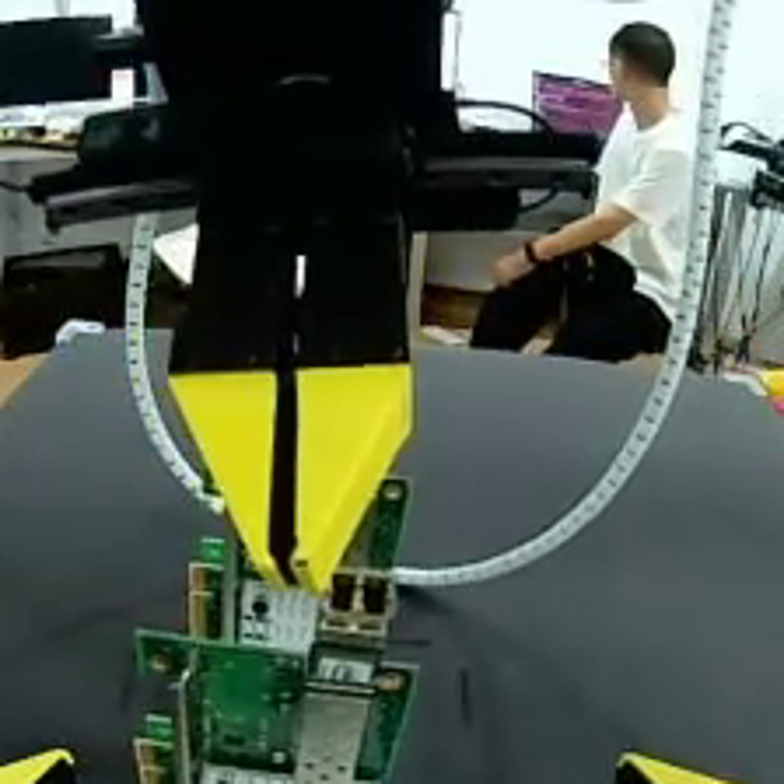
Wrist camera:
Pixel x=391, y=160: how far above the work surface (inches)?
9.7
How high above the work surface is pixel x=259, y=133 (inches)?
9.8
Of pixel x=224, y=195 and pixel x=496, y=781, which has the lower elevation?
pixel x=496, y=781
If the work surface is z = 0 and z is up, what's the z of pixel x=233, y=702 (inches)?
5.3
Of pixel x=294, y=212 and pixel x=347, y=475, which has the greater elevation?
pixel x=294, y=212
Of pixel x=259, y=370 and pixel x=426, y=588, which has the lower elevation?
pixel x=426, y=588
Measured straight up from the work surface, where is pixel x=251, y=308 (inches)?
8.6
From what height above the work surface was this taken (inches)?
10.7
